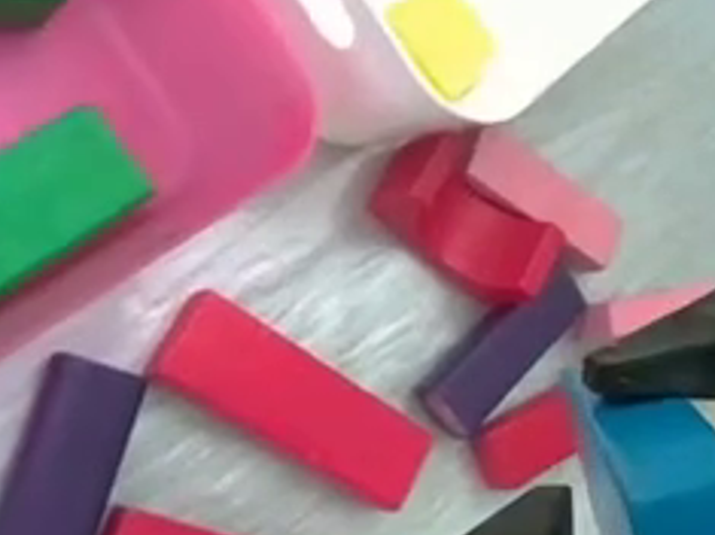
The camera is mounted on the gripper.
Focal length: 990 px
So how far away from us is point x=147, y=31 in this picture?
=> Close to 31.0 centimetres.
